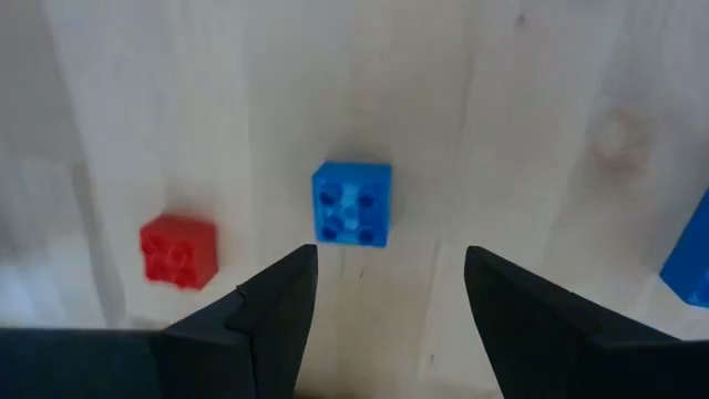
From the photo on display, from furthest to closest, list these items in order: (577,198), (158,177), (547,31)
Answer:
(158,177) → (577,198) → (547,31)

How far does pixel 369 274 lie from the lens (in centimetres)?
18.7

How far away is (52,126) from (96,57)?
0.05 metres

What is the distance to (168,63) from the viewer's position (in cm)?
15.8

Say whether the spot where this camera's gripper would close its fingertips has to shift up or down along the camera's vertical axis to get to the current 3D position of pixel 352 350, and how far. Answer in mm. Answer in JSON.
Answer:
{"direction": "down", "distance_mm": 68}

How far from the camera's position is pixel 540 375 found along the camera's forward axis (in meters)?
0.07

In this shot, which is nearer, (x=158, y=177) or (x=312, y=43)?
(x=312, y=43)

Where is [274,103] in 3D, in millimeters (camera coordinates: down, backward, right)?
(-44, -158, -37)

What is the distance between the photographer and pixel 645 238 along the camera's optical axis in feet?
0.51

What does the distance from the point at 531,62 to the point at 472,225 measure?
72 millimetres

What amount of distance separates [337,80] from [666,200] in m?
0.14

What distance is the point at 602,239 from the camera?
15.8 cm

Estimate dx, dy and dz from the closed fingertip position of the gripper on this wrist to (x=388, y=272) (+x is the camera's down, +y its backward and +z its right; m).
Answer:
(0.016, -0.075, 0.005)

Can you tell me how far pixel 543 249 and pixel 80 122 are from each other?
9.23 inches

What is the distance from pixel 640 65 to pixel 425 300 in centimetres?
13.5

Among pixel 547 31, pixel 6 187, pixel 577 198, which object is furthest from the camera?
pixel 6 187

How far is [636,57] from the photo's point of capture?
0.13 m

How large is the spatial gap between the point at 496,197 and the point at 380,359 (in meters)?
0.12

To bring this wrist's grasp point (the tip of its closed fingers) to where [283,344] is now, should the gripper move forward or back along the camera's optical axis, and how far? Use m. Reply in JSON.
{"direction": "back", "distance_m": 0.030}

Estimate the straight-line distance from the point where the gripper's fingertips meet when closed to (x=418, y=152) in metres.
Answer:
0.06

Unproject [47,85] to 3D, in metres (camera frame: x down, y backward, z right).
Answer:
(-0.057, -0.173, -0.152)

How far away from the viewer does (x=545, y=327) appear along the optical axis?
68mm

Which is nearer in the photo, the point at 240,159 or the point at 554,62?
the point at 554,62

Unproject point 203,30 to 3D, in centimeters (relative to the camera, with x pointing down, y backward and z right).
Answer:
(-7.3, -15.0, -6.5)

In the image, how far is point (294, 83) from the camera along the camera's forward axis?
0.15 m

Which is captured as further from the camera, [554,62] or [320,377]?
[320,377]

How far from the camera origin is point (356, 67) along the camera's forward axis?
0.15 metres
